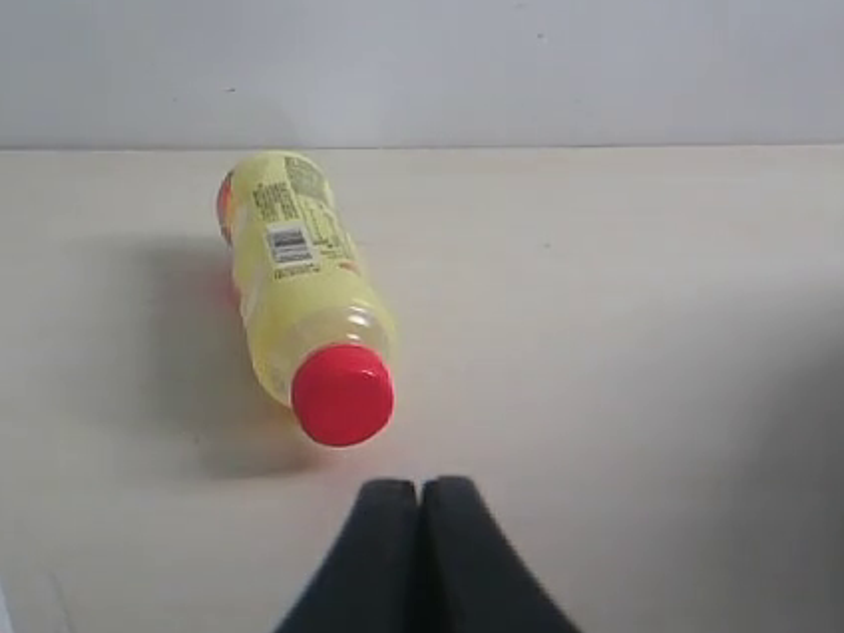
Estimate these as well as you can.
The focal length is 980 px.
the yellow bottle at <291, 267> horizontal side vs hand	left
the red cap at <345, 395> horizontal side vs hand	left
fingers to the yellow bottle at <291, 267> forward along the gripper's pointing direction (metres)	0.297
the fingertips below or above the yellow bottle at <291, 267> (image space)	below
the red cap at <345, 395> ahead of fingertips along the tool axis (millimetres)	235
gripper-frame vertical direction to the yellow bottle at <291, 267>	down
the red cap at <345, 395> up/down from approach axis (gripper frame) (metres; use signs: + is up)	-0.099
